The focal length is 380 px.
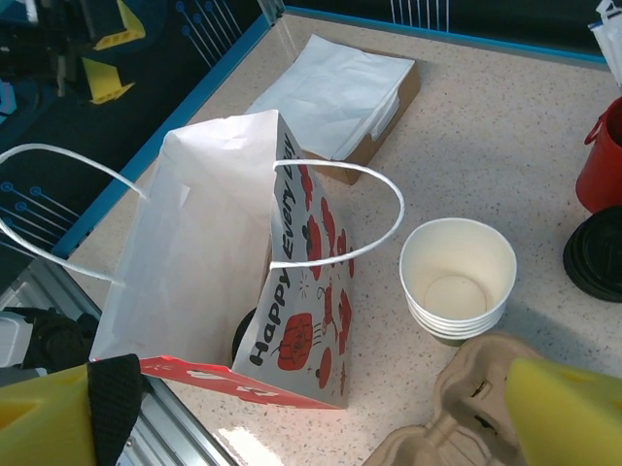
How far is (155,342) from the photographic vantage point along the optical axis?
1.026 ft

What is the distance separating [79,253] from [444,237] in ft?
2.199

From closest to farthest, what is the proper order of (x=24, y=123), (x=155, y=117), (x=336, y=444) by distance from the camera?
(x=336, y=444)
(x=24, y=123)
(x=155, y=117)

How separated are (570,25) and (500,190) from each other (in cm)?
28.0

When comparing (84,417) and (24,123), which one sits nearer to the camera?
(84,417)

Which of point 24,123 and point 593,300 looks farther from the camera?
point 24,123

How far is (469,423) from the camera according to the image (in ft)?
1.097

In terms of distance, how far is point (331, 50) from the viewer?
63.9 cm

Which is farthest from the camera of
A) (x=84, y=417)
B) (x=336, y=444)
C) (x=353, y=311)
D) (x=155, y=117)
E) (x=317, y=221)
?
(x=155, y=117)

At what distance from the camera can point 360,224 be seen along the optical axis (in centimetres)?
54.1

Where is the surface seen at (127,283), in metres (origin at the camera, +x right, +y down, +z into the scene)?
(-0.144, 0.037, 0.295)

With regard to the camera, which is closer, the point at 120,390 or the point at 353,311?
the point at 120,390

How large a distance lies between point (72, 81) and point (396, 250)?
0.435 meters

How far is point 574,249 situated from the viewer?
39.0 centimetres

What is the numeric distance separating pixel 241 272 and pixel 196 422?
0.212 m

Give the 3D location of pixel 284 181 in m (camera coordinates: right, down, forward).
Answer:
(-0.021, -0.042, 0.289)

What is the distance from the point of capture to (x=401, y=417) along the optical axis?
1.365 feet

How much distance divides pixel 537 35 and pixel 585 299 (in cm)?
42.1

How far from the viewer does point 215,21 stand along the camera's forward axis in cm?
81.5

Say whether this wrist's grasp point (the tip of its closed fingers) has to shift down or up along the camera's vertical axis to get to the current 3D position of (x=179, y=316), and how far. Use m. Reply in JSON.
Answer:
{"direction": "down", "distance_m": 0.039}

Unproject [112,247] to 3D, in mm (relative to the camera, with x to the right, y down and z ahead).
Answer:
(-364, 18, 688)

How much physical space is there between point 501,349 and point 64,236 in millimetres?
801

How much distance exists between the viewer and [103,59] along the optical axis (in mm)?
683

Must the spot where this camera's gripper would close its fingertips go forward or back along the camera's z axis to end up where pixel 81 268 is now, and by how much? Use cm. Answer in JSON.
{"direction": "forward", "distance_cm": 17.4}

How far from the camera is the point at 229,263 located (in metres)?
0.433

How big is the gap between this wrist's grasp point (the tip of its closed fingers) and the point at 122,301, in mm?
244

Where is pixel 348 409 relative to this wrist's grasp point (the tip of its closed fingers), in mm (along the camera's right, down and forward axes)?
(40, 165, 345)
